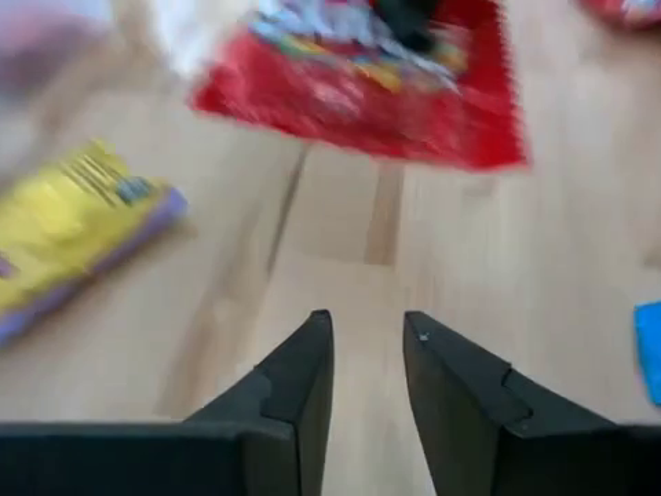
The distance between the lens and the red packet near (365, 83) is 10.8 centimeters.
The distance between the lens and point (212, 374) is 13.8 centimeters.
The distance between the lens and point (484, 70) is 11.4 centimeters.
The distance between the lens and point (470, 273) is 15.9 centimeters.
